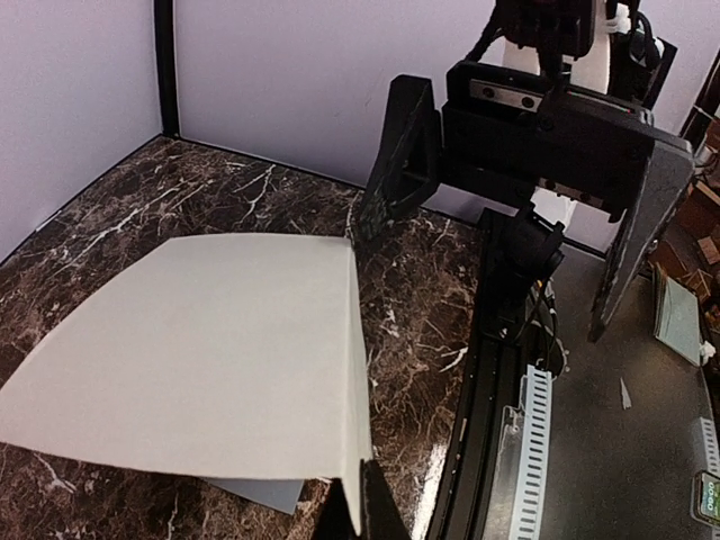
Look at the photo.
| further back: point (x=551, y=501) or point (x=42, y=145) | point (x=42, y=145) |
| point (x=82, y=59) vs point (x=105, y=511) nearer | point (x=105, y=511) |
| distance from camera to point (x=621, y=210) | 156 mm |
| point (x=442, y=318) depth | 510 mm |
